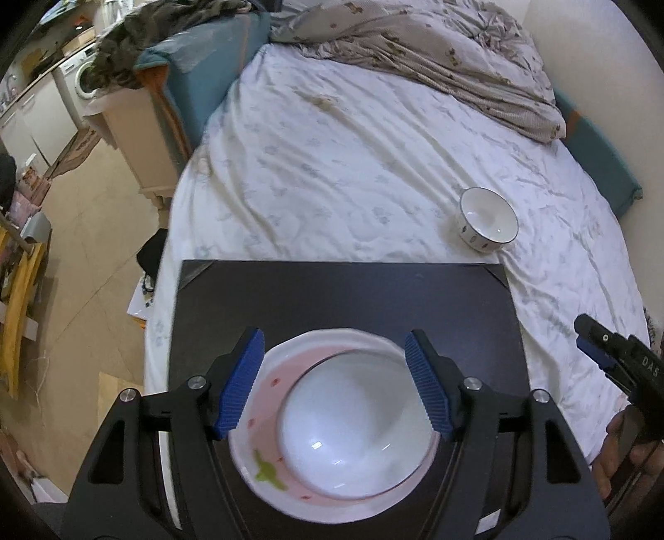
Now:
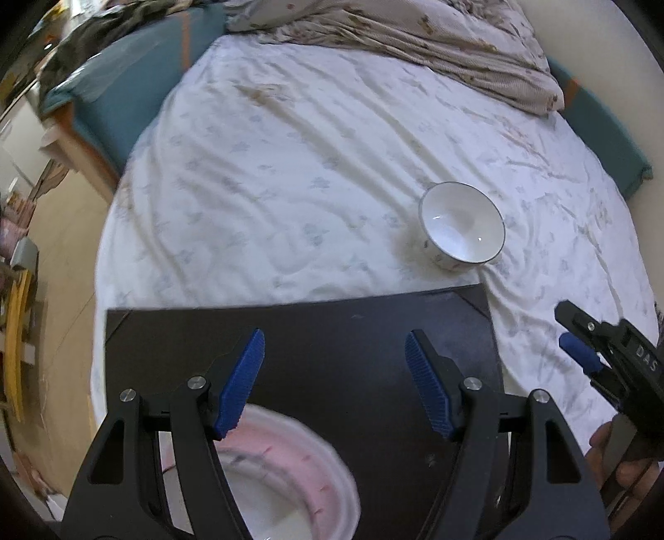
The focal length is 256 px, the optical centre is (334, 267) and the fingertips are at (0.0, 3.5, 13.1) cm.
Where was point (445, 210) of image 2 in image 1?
[475, 209]
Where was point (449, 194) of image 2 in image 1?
[478, 197]
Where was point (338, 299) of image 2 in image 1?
[404, 262]
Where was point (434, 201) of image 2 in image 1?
[467, 201]
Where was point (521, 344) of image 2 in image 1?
[533, 310]
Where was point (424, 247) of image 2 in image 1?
[462, 232]
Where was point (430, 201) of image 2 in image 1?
[465, 200]
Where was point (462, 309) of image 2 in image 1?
[488, 280]
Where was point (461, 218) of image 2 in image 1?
[485, 215]
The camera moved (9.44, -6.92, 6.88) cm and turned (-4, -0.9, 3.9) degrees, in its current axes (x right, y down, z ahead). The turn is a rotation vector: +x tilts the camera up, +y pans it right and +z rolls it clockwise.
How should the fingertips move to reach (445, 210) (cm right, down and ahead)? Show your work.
Same point in image 1: (475, 209)
Lens distortion: too large to triangulate
Depth by eye ~ 30.7 cm
Right of the camera ~ 14.6 cm
Down from the camera ~ -7.4 cm
From the fingertips = (right, down, depth) - fingertips = (14.6, -7.4, 30.7) - (0.0, 3.5, 13.1) = (14.6, -10.9, 17.6) cm
If I closed now, would that point be between the fingertips? no
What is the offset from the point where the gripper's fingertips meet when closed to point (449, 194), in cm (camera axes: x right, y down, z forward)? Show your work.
Same point in image 1: (478, 197)
Lens distortion: too large to triangulate
Depth by eye ~ 29.1 cm
Right of the camera ~ 14.5 cm
Down from the camera ~ -9.1 cm
From the fingertips = (right, down, depth) - fingertips = (14.5, -9.1, 29.1) - (0.0, 3.5, 13.1) = (14.5, -12.6, 16.0) cm
If I closed now, would that point be between the fingertips? no
